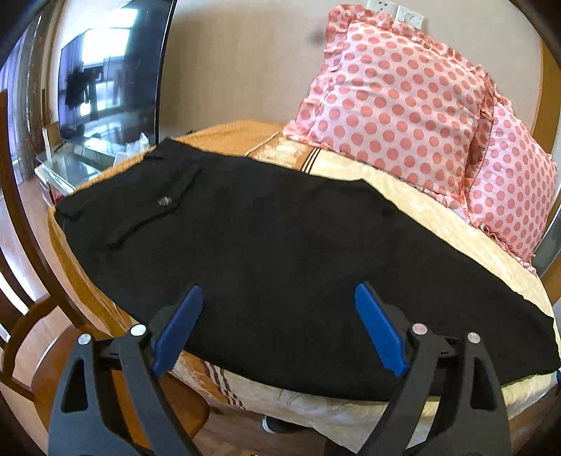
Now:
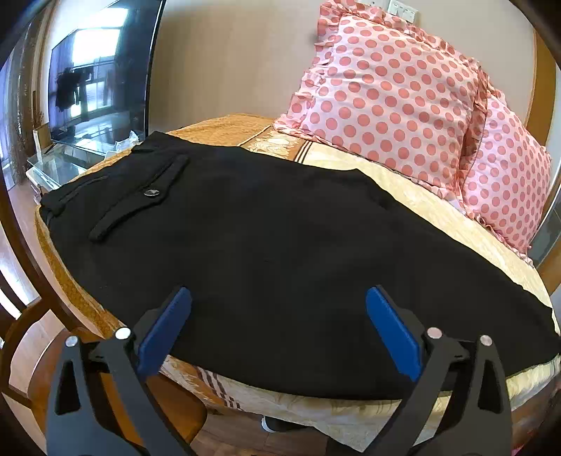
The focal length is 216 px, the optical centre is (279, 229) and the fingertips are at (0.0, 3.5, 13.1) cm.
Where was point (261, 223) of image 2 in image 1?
[268, 232]
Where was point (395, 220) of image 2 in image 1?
[396, 229]
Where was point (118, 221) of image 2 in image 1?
[133, 228]
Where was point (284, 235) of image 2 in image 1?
[289, 244]
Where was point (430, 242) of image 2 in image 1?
[429, 250]
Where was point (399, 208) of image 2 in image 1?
[401, 217]
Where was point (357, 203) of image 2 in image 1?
[360, 213]
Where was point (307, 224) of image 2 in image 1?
[311, 234]
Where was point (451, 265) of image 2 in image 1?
[450, 275]
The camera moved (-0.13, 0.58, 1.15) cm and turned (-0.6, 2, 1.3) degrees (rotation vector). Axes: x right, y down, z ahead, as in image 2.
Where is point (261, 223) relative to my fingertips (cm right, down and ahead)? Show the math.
Same point in image 1: (268, 232)
Lens distortion: small
Corrected for the turn = (268, 232) rotated by (0.6, -2, -1.3) degrees = (260, 230)
Disparity in y = 230 - 223 = 7 px, too small to triangulate
Depth by eye: about 16.9 cm
Right of the camera = (x - centre x) * depth / focal length = (261 - 279) * 16.9 / 216 = -1.4 cm
Down from the camera = (y - centre y) * depth / focal length = (223 - 229) * 16.9 / 216 = -0.5 cm
From the fingertips = (right, down, depth) - fingertips = (-1.4, -0.5, 16.9) - (0.0, 3.5, 13.1) = (-1.4, -4.0, 3.8) cm
Between the fingers? no
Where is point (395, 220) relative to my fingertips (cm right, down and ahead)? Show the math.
Same point in image 1: (396, 229)
Lens distortion: too large to triangulate
Depth by eye: about 22.3 cm
Right of the camera: about 13.3 cm
Down from the camera: about -1.0 cm
From the fingertips = (right, down, depth) - fingertips = (13.3, -1.0, 22.3) - (0.0, 3.5, 13.1) = (13.3, -4.5, 9.2) cm
Between the fingers? no
